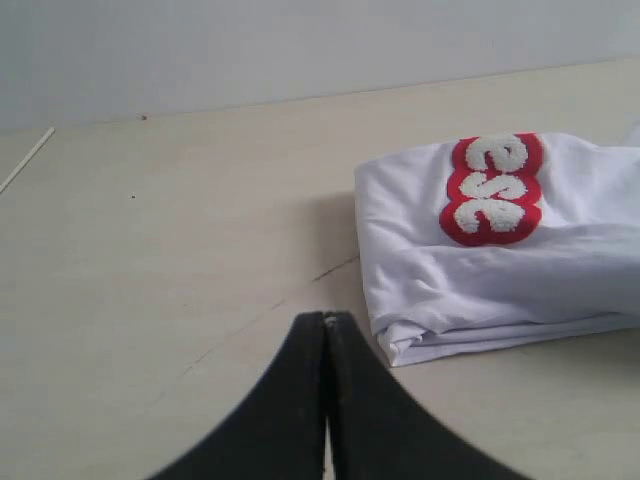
Distance of point (x=327, y=162) relative to point (x=231, y=439)? (Unit: centimeters) Leave out the unit.
47.5
Distance of point (x=425, y=60) relative to point (x=370, y=115)? (Unit: centimeters) Leave out the unit.
11.8
Distance of point (x=277, y=271) relative to point (x=182, y=375)? (Unit: centimeters) Leave out the unit.
11.0
How far does the camera sit from point (x=277, y=271)? (Unit: centimeters) Leave out the unit.
39.9
